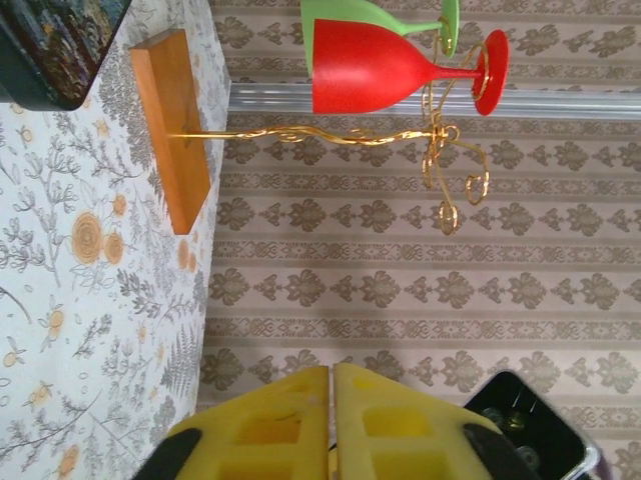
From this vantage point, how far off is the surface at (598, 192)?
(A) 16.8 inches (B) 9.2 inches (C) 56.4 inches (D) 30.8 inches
D
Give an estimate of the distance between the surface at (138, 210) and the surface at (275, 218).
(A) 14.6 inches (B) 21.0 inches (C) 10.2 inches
A
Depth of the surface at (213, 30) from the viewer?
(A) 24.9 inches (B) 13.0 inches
A
